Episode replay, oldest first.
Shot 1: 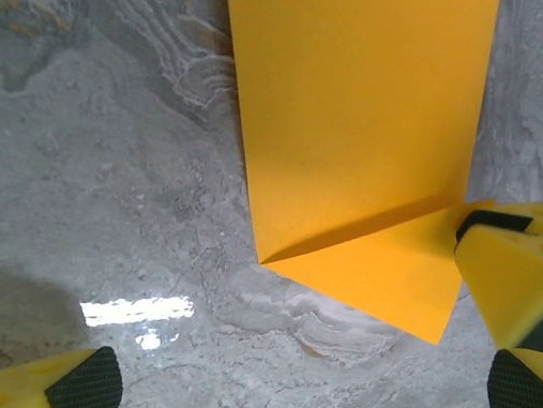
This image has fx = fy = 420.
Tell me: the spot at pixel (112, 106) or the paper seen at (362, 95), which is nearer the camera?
the spot at pixel (112, 106)

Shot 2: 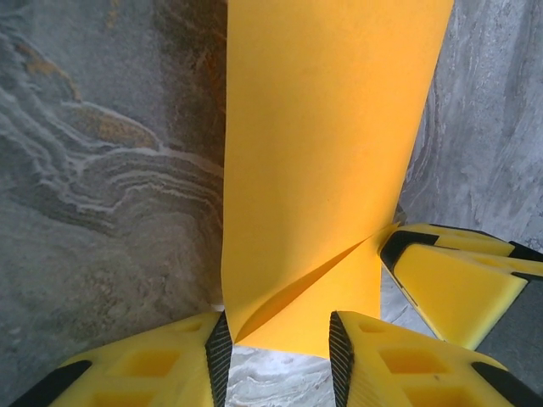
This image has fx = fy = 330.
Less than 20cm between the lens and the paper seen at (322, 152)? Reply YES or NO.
YES

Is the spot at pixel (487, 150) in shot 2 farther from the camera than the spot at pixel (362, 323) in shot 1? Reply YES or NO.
YES

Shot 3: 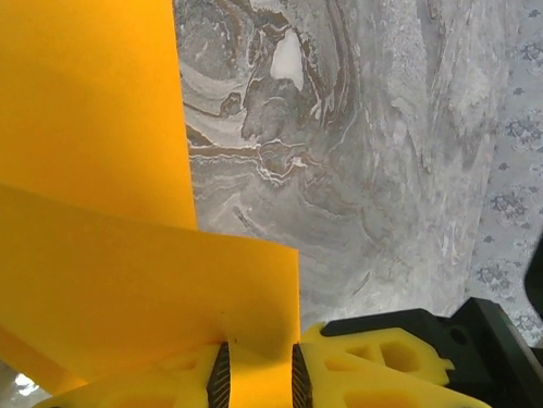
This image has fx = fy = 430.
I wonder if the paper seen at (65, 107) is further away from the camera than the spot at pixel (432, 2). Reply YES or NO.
NO

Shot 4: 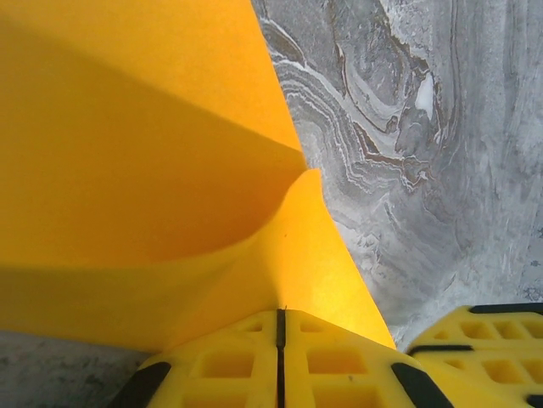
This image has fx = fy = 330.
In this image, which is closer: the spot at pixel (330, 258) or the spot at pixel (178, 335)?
the spot at pixel (178, 335)

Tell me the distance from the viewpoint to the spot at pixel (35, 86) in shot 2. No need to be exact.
5cm

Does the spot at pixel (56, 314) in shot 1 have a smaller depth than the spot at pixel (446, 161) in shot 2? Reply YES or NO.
YES

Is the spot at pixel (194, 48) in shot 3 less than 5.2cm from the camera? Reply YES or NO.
NO

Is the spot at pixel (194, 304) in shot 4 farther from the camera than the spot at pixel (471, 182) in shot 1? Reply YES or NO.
NO

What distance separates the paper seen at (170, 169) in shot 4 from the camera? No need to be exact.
6cm

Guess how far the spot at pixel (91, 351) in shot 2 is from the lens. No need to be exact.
7cm

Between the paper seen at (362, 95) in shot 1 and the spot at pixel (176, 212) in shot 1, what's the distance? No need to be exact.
7cm

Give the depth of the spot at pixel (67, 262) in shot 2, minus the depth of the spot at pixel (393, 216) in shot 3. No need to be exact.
-22cm

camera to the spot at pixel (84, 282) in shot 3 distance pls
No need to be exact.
7cm

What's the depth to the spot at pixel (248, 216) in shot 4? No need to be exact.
8cm

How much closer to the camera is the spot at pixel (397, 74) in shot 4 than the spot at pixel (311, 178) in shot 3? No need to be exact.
5cm

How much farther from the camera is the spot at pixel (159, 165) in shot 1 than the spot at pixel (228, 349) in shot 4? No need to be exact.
3cm

